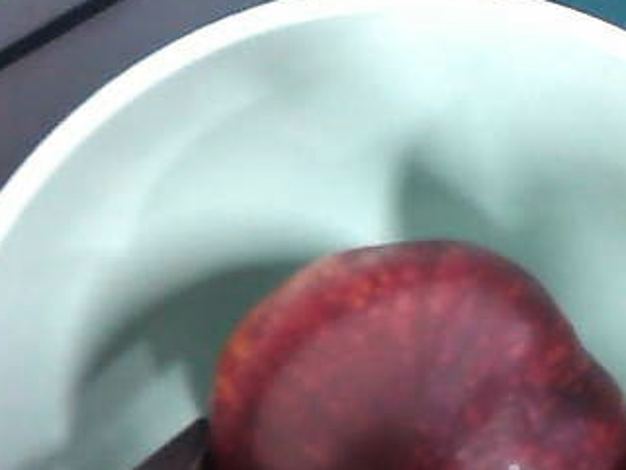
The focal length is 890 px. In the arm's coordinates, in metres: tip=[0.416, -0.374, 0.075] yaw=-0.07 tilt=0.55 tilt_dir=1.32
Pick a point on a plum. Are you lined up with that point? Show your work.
Plum: at (425, 461)
Where the gripper would land: (436, 440)
Offset right in the image ≈ -0.004 m
Offset up in the image ≈ -0.001 m
Image right, in the arm's axes = (cos(yaw), sin(yaw)) = (cos(-0.07), sin(-0.07)) = (0.998, -0.070)
Image up, in the arm's axes = (-sin(yaw), cos(yaw)) = (0.070, 0.998)
Move = offset right × image right + offset up × image up = -0.004 × (0.998, -0.070) + (-0.001) × (0.070, 0.998) = (-0.004, -0.001) m
Goal = tip + move = (0.416, -0.374) + (-0.004, -0.001) = (0.412, -0.375) m
Distance to move = √((-0.004)² + (-0.001)²) = 0.004 m
Lined up (within 0.02 m)? 0.004 < 0.02, so yes
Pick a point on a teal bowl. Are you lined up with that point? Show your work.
Teal bowl: at (572, 147)
Where the gripper would land: (436, 440)
Offset right in the image ≈ 0.022 m
Offset up in the image ≈ 0.043 m
Image right, in the arm's axes = (cos(yaw), sin(yaw)) = (cos(-0.07), sin(-0.07)) = (0.998, -0.070)
Image up, in the arm's axes = (-sin(yaw), cos(yaw)) = (0.070, 0.998)
Move = offset right × image right + offset up × image up = 0.022 × (0.998, -0.070) + 0.043 × (0.070, 0.998) = (0.025, 0.041) m
Goal = tip + move = (0.416, -0.374) + (0.025, 0.041) = (0.441, -0.333) m
Distance to move = √(0.025² + 0.041²) = 0.048 m
Lined up (within 0.02 m)? 0.048 ≥ 0.02, so no
